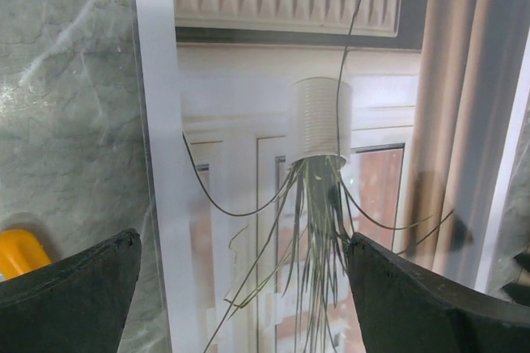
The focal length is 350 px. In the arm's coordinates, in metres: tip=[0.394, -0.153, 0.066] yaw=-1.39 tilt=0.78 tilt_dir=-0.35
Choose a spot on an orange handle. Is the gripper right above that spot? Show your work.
Orange handle: pixel (17, 251)
Spot straight below the gripper: (206, 208)
Offset right in the image ≈ -0.089 m
Offset up in the image ≈ -0.007 m
Image right, in the arm's axes = (cos(yaw), sin(yaw)) = (cos(-1.39), sin(-1.39)) = (0.180, -0.984)
Image up, in the arm's axes = (-sin(yaw), cos(yaw)) = (0.984, 0.180)
Move = offset right · image right + offset up · image up = -0.089 · (0.180, -0.984) + (-0.007) · (0.984, 0.180) = (-0.023, 0.086) m
Goal = tip + move = (0.394, -0.153) + (-0.023, 0.086) = (0.371, -0.067) m
Length of the move = √((-0.023)² + 0.086²) = 0.089 m
Lined up (within 0.02 m)? 0.089 ≥ 0.02, so no
